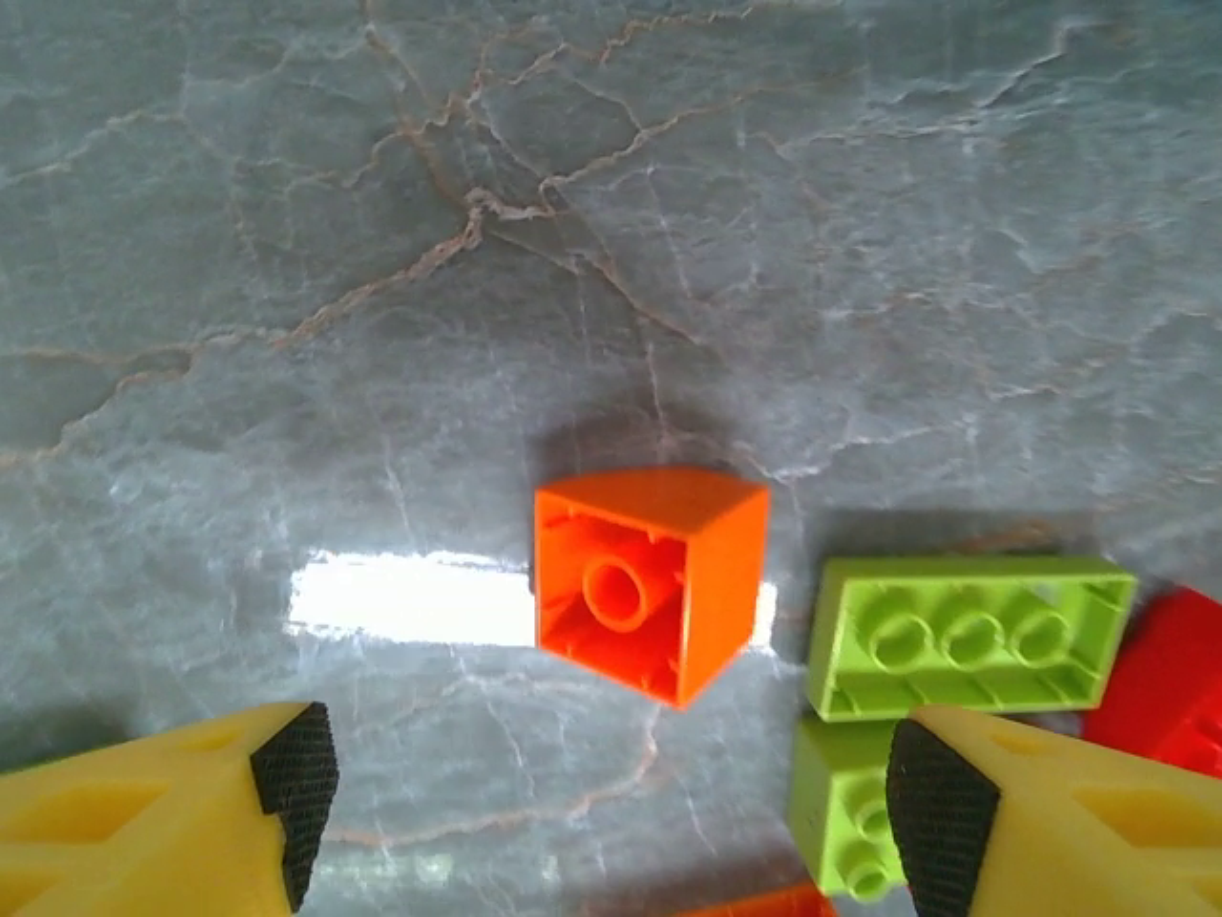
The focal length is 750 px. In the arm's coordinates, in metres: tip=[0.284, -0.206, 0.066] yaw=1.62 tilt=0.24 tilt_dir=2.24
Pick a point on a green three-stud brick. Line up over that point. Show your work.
Green three-stud brick: at (963, 635)
Where the gripper would land: (564, 580)
Offset right in the image ~ 0.084 m
Offset up in the image ~ -0.024 m
Image right, in the arm's axes = (cos(yaw), sin(yaw)) = (cos(1.62), sin(1.62)) = (-0.049, 0.999)
Image up, in the arm's axes = (-sin(yaw), cos(yaw)) = (-0.999, -0.049)
Move = offset right * image right + offset up * image up = 0.084 * (-0.049, 0.999) + (-0.024) * (-0.999, -0.049) = (0.020, 0.085) m
New position = tip + move = (0.284, -0.206) + (0.020, 0.085) = (0.304, -0.121) m
Distance to move = sqrt(0.020**2 + 0.085**2) = 0.087 m
Lined up to begin with (within 0.02 m)? 0.087 >= 0.02, so no
